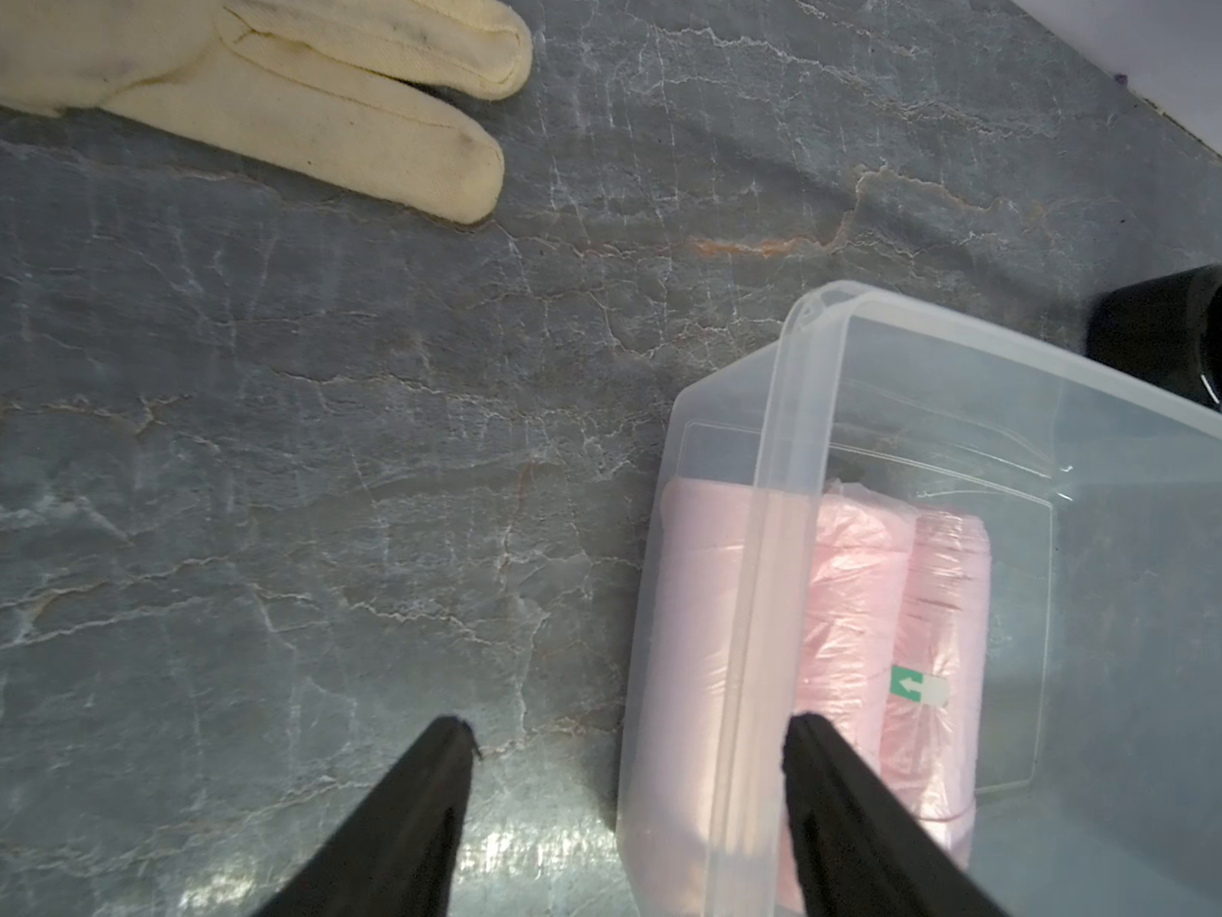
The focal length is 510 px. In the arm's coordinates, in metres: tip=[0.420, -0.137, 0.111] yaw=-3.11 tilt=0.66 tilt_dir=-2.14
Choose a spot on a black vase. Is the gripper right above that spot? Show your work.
Black vase: at (1211, 332)
Where the gripper would land: (511, 621)
Offset right in the picture ≈ 0.359 m
Offset up in the picture ≈ 0.119 m
Picture right, in the arm's axes = (cos(yaw), sin(yaw)) = (cos(-3.11), sin(-3.11)) = (-1.000, -0.032)
Picture up, in the arm's axes = (-sin(yaw), cos(yaw)) = (0.032, -1.000)
Move = offset right * picture right + offset up * picture up = 0.359 * (-1.000, -0.032) + 0.119 * (0.032, -1.000) = (-0.355, -0.130) m
Goal = tip + move = (0.420, -0.137) + (-0.355, -0.130) = (0.065, -0.267) m
Distance to move = sqrt((-0.355)^2 + (-0.130)^2) = 0.378 m
Lined up (within 0.02 m)? 0.378 >= 0.02, so no
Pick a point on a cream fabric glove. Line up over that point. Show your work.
Cream fabric glove: at (264, 78)
Where the gripper would land: (511, 621)
Offset right in the picture ≈ -0.075 m
Offset up in the picture ≈ 0.155 m
Picture right, in the arm's axes = (cos(yaw), sin(yaw)) = (cos(-3.11), sin(-3.11)) = (-1.000, -0.032)
Picture up, in the arm's axes = (-sin(yaw), cos(yaw)) = (0.032, -1.000)
Move = offset right * picture right + offset up * picture up = -0.075 * (-1.000, -0.032) + 0.155 * (0.032, -1.000) = (0.080, -0.153) m
Goal = tip + move = (0.420, -0.137) + (0.080, -0.153) = (0.500, -0.290) m
Distance to move = sqrt(0.080^2 + (-0.153)^2) = 0.173 m
Lined up before moving (within 0.02 m)? 0.173 >= 0.02, so no
